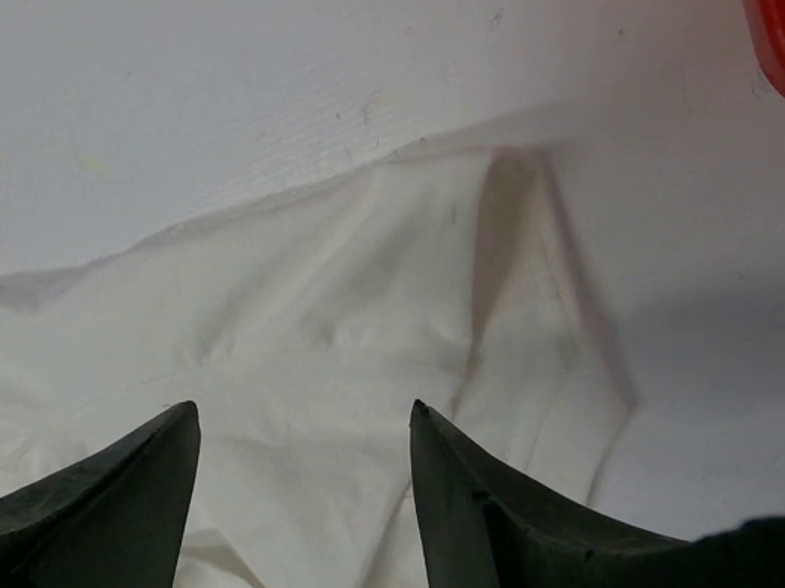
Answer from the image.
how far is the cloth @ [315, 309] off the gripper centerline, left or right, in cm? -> right by 0.2 centimetres
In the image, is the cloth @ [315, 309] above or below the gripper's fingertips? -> above
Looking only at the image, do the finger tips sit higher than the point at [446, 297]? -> no
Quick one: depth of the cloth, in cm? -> 22.0 centimetres
